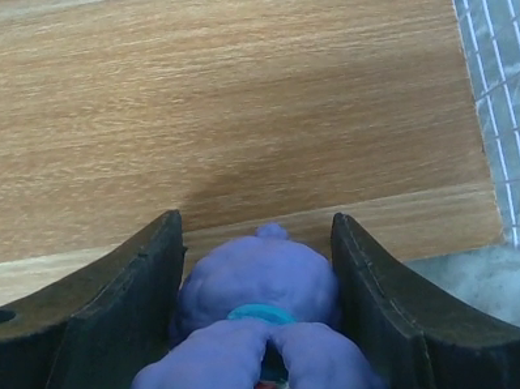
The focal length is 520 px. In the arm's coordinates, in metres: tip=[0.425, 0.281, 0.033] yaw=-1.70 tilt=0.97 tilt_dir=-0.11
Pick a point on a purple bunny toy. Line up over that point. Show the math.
Purple bunny toy: pixel (263, 298)
Spot straight below the gripper: (258, 211)
Gap right in the picture ≈ 0.004 m
Gap up in the picture ≈ -0.018 m
Picture right, in the arm's axes = (cos(yaw), sin(yaw)) = (cos(-1.70), sin(-1.70)) = (-0.129, -0.992)
Picture up, in the arm's axes = (-sin(yaw), cos(yaw)) = (0.992, -0.129)
Move = gap right · picture right + gap up · picture up = 0.004 · (-0.129, -0.992) + (-0.018) · (0.992, -0.129) = (-0.018, -0.002) m
Goal = tip + move = (0.425, 0.281) + (-0.018, -0.002) = (0.407, 0.279) m
Distance to move = √((-0.018)² + (-0.002)²) = 0.018 m
Lined up before moving (within 0.02 m)? 0.018 < 0.02, so yes
